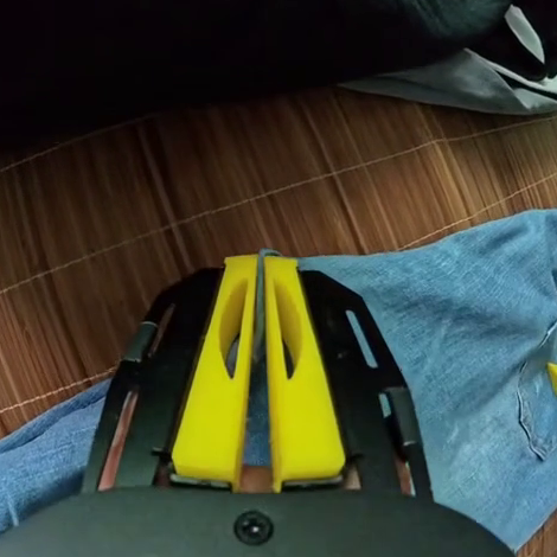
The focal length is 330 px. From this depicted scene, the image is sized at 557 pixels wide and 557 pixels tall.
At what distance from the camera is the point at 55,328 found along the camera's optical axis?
18.6 cm

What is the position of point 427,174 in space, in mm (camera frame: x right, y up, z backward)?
(133, 90, -272)

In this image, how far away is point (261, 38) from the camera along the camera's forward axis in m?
0.164

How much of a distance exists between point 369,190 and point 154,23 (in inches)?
7.52

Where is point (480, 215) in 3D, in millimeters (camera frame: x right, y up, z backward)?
(198, 60, -289)

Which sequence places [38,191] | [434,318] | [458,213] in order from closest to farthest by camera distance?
[38,191]
[434,318]
[458,213]

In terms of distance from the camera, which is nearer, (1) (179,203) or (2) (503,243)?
(1) (179,203)

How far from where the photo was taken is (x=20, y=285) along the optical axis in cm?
18.1

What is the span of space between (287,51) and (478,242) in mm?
207

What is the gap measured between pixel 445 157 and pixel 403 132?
50mm

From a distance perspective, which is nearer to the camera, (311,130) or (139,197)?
(139,197)

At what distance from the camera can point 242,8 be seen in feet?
0.459

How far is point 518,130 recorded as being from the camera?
1.061 feet

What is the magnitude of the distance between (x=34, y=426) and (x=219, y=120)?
245mm

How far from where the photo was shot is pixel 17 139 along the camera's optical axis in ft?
0.569

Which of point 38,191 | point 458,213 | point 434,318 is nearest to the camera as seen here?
point 38,191

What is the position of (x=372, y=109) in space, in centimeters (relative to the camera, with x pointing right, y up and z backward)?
(8.3, 14.4, -26.0)

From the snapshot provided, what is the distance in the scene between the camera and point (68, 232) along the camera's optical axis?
0.192m

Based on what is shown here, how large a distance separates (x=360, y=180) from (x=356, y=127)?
47mm

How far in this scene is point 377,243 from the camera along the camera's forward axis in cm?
25.4

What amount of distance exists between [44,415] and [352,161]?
0.287 m

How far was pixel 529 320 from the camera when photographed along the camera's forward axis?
24.8cm

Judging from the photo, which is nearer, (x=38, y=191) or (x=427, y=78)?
(x=38, y=191)
